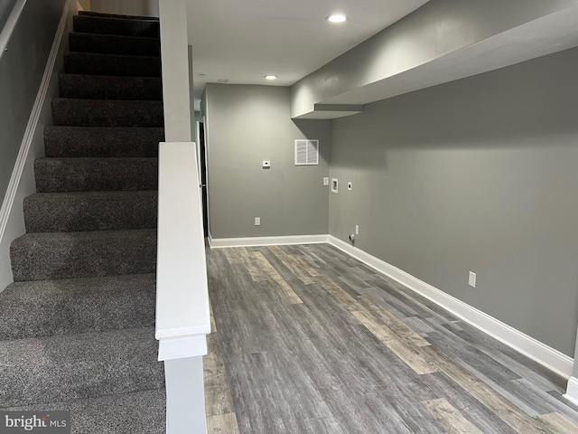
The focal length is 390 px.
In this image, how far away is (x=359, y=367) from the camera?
266cm

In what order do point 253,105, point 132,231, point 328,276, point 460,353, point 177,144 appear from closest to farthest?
point 177,144 → point 132,231 → point 460,353 → point 328,276 → point 253,105

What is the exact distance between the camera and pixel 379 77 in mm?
3285

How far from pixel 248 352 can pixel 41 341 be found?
1510mm

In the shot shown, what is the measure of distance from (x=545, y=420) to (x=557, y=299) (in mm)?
827

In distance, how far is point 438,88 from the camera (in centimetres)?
359

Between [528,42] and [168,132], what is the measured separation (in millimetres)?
2116

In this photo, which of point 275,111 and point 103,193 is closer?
point 103,193

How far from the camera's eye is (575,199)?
2.45 meters

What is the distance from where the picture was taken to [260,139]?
19.5 ft

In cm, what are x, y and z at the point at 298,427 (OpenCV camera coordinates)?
(5, 113, 209)

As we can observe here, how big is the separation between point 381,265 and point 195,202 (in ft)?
12.2

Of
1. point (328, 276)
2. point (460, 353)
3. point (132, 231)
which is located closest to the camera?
point (132, 231)

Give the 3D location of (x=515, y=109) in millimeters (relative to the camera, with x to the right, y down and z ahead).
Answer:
(1657, -784, 2844)

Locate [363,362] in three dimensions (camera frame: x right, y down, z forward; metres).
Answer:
(0.52, 1.02, 2.73)

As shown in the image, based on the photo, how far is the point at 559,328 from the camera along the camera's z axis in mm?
2580

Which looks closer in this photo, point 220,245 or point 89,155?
point 89,155

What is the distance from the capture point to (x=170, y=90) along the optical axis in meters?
1.78

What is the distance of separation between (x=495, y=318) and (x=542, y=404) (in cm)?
90

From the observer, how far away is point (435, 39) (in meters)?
2.55

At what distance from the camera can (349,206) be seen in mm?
5645

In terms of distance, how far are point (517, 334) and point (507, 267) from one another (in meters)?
0.50

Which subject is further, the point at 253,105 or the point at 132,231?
the point at 253,105
